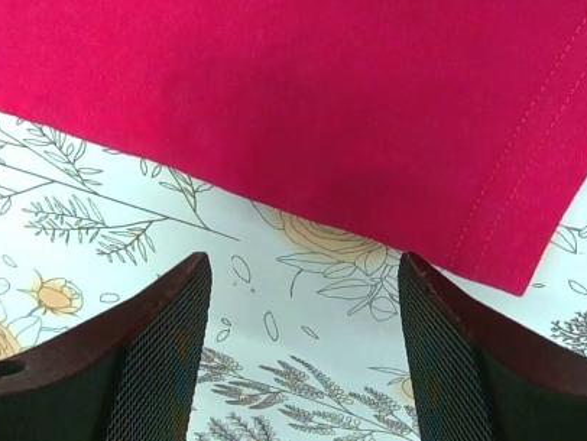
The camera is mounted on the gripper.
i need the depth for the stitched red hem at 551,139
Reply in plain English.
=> Somewhere near 14.4 centimeters.
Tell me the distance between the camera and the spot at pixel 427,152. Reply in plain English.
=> Maybe 15.3 centimeters.
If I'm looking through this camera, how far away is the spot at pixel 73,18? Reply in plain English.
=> The depth is 15.5 centimeters.
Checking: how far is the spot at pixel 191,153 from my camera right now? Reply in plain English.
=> That's 16.9 centimeters.
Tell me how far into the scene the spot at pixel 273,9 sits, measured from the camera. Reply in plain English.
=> Close to 14.2 centimeters.
